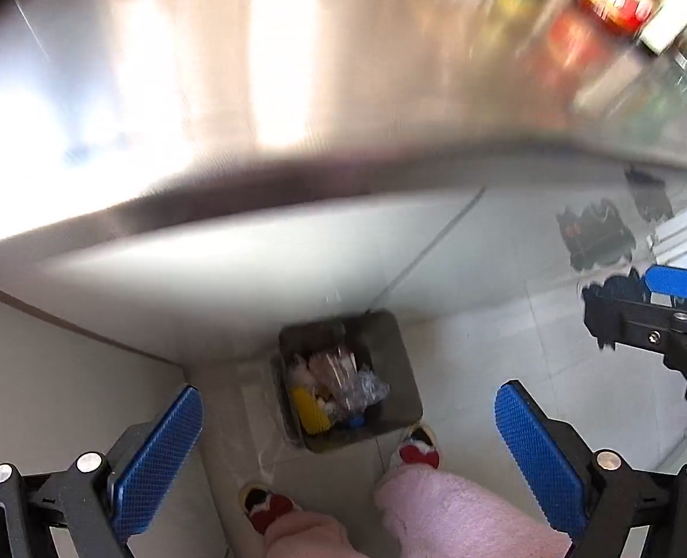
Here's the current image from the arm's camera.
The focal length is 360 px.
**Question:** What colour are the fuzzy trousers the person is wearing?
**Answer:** The fuzzy trousers are pink.

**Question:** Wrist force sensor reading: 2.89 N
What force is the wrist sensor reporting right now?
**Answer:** 2.89 N

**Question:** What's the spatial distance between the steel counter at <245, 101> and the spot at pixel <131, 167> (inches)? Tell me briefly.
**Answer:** They're about 1.7 inches apart.

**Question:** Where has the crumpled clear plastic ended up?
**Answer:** The crumpled clear plastic is in the bin on the floor.

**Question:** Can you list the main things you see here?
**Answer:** I can see a shiny metal counter, a bin with rubbish in it, a tiled floor, a person's legs and feet, and gripper fingers with blue pads.

